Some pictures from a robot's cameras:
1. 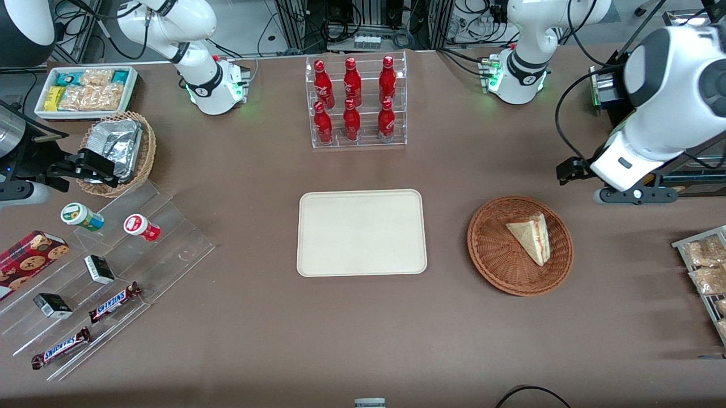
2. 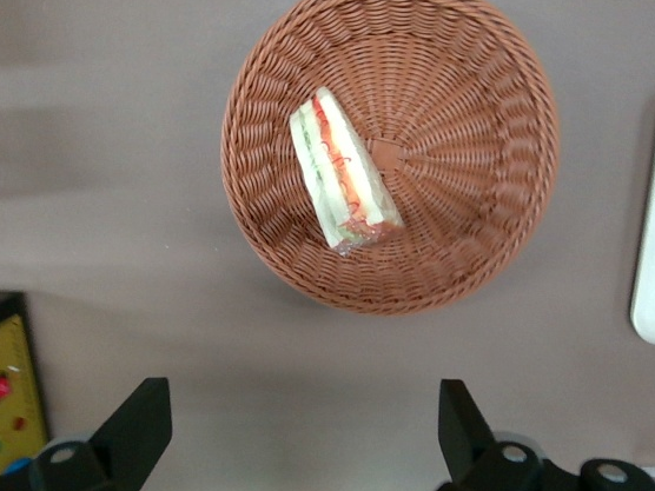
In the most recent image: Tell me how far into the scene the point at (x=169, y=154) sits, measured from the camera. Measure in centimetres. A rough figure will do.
46

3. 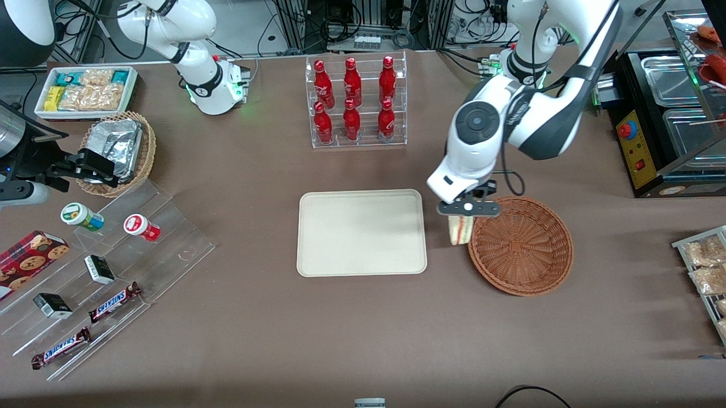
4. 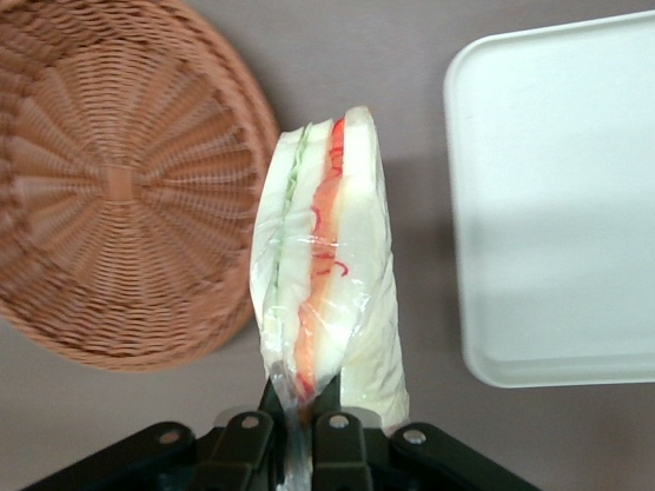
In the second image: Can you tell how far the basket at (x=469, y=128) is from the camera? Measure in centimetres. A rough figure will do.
42

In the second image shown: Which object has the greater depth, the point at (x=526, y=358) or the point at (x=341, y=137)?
point at (x=526, y=358)

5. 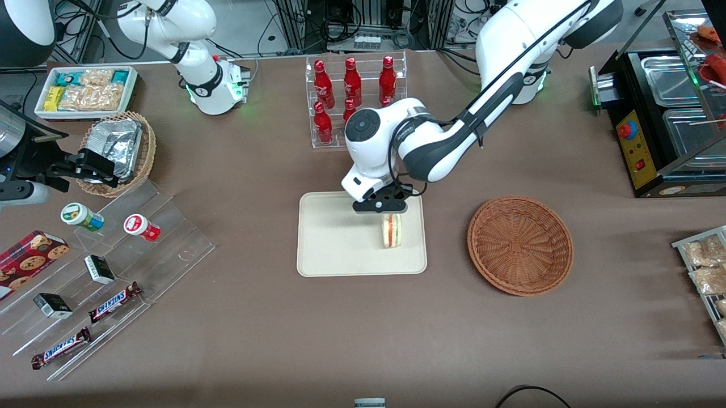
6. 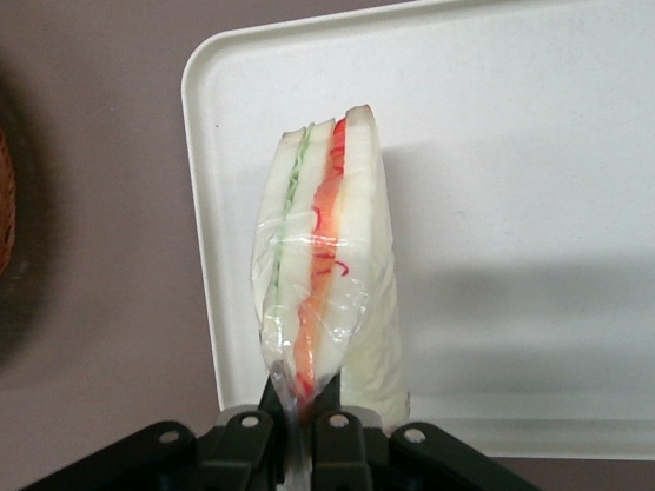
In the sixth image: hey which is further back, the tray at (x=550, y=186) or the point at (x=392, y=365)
tray at (x=550, y=186)

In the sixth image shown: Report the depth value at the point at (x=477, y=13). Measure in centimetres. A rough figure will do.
25

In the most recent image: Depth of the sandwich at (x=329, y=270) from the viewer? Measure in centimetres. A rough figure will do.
15

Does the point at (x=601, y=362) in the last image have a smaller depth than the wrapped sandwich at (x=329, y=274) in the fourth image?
No

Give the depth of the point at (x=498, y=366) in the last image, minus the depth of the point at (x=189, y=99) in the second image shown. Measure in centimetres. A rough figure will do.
-17

